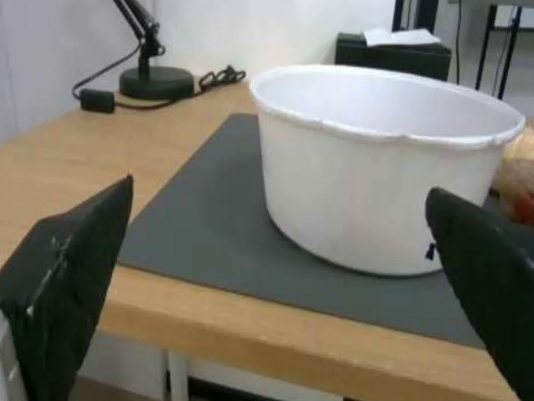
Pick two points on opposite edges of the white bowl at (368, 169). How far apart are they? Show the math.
Physical size ~ 17.7 cm
Endpoints: (261, 152), (488, 189)
Size in pixels = sqrt((488 - 261)**2 + (189 - 152)**2) = 230 px
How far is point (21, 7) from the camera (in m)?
0.98
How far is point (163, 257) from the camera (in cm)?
31.6
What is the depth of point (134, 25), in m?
0.72
